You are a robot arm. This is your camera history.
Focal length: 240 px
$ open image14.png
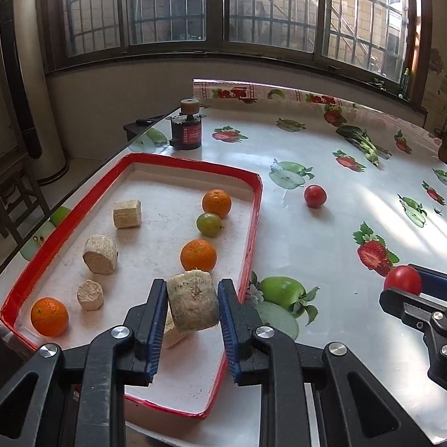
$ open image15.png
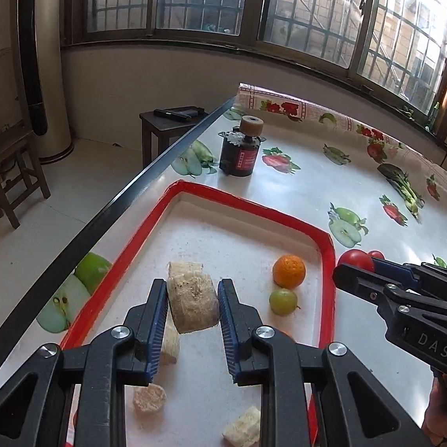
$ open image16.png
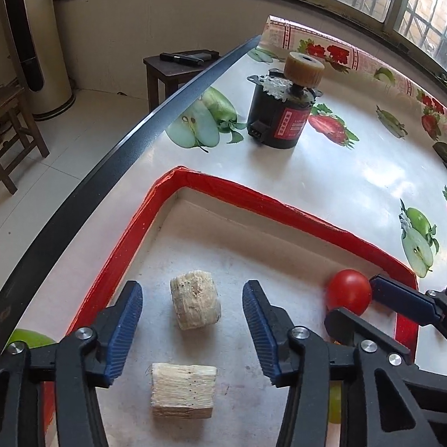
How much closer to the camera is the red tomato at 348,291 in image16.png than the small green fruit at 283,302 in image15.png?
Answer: 8.5 centimetres
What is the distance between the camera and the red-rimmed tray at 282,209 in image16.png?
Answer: 14.3 centimetres
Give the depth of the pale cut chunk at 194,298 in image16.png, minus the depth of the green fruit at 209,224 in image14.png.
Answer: -14.9 centimetres
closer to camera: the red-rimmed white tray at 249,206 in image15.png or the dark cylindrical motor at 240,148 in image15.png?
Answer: the red-rimmed white tray
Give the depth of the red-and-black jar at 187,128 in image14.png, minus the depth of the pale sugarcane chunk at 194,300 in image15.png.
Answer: 30.6 centimetres
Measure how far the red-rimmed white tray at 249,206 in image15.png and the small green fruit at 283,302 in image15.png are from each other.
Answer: 12.2 centimetres
